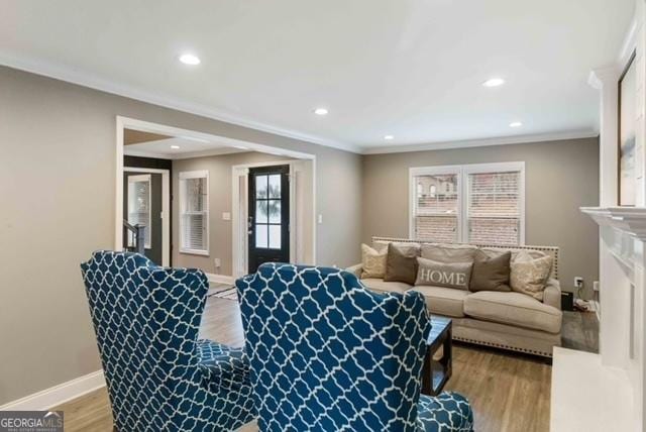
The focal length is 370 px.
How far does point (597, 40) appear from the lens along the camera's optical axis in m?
2.25

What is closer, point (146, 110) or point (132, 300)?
point (132, 300)

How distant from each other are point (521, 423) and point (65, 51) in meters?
3.81

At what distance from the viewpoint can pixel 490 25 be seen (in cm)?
206

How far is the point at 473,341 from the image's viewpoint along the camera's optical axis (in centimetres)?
363

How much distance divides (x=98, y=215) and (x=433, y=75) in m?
2.82

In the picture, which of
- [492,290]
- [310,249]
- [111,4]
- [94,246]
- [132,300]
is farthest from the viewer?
[310,249]

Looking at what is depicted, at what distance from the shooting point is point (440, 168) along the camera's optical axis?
591cm

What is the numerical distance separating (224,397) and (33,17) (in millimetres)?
2235

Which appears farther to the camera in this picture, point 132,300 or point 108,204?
point 108,204

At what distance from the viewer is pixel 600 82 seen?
9.09 ft

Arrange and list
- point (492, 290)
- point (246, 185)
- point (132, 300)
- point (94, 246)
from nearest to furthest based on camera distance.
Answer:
point (132, 300)
point (94, 246)
point (492, 290)
point (246, 185)

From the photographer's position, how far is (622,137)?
2514mm

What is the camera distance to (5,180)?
94.9 inches

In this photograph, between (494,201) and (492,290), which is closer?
(492,290)

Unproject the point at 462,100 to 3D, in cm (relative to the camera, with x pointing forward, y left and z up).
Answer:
(346, -131, 109)

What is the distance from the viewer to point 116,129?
9.81 feet

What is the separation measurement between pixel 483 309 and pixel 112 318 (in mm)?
3157

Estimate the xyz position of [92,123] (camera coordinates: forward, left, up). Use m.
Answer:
(2.84, 1.78, 0.71)

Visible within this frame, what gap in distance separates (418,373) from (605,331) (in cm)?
248

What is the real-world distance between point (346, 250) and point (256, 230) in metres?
1.62

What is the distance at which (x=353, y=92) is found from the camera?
10.6ft

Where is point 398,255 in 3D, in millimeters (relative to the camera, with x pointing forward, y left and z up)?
(4516, -923, -489)
